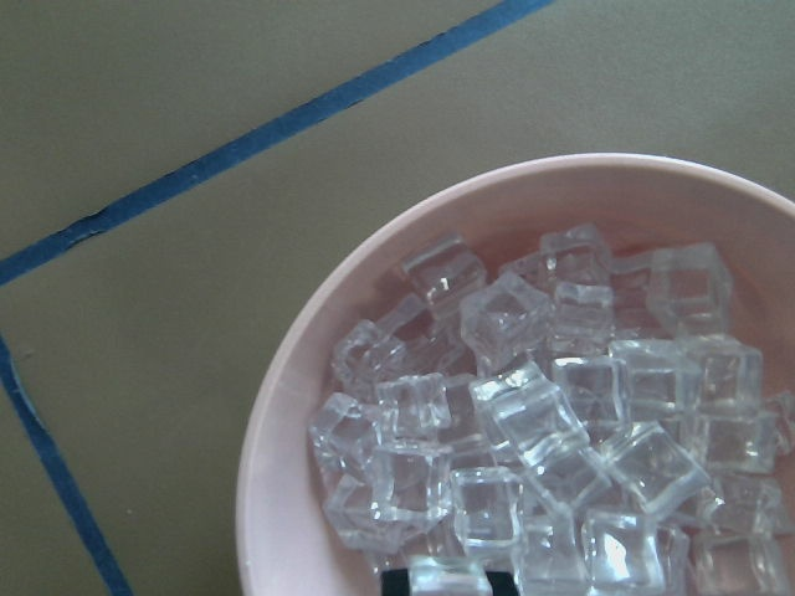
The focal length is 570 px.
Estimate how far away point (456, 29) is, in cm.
25.2
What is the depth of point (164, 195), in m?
0.255
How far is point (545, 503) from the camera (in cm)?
19.3
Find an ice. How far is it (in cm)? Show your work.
Pixel: (506, 317)
Edge pixels: (466, 342), (546, 296)
Size in pixels = sqrt((546 - 466)^2 + (342 - 296)^2) = 92 px
Physical size ≈ 3.2 cm
Distance = focal length * physical size / size in pixels = 570 * 3.2 / 92 = 19.8 cm
